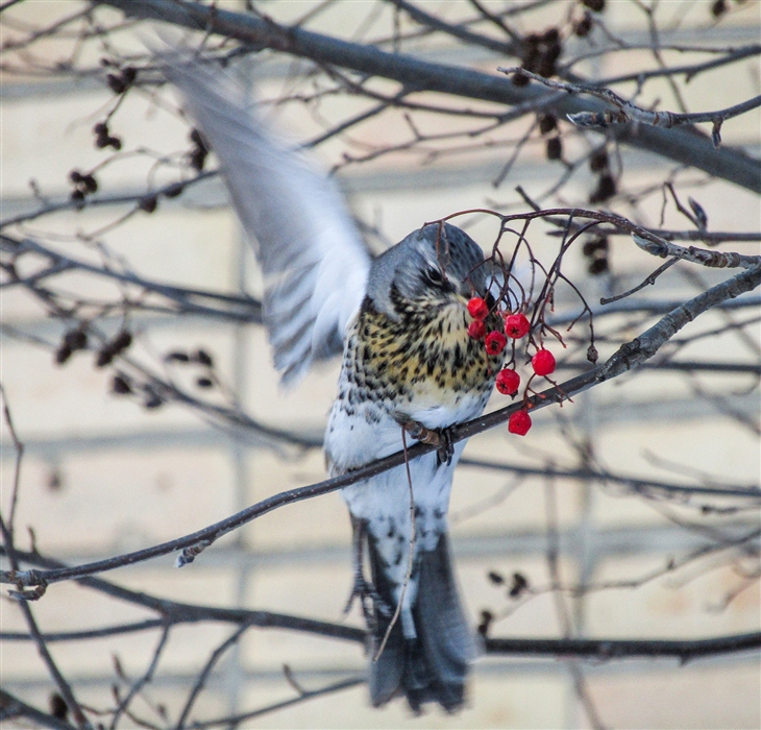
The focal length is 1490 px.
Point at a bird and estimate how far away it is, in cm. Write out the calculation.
Pixel: (377, 374)
Edges: (221, 72), (461, 703)
Apparent span = sqrt((461 - 221)^2 + (703 - 72)^2) = 675 px
Physical span ≈ 32.4 cm
Distance = focal length * physical span / apparent span = 1490 * 32.4 / 675 = 71.5 cm
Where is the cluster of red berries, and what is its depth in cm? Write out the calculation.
Pixel: (497, 346)
Edges: (479, 296), (530, 428)
Apparent span = sqrt((530 - 479)^2 + (428 - 296)^2) = 142 px
Physical span ≈ 5.4 cm
Distance = focal length * physical span / apparent span = 1490 * 5.4 / 142 = 56.7 cm
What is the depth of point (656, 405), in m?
0.91
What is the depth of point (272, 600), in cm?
95.4
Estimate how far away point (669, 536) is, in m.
0.91
